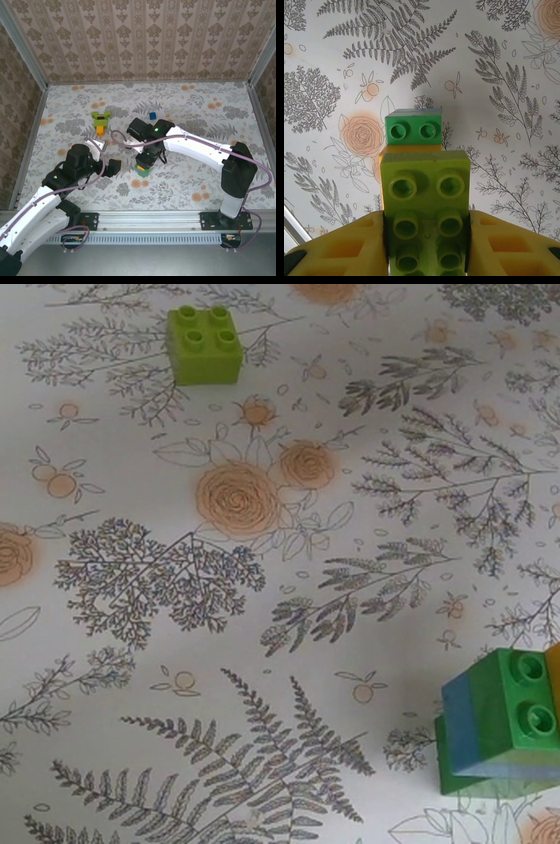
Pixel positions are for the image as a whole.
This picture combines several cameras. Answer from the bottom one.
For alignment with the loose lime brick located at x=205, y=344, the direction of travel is left.
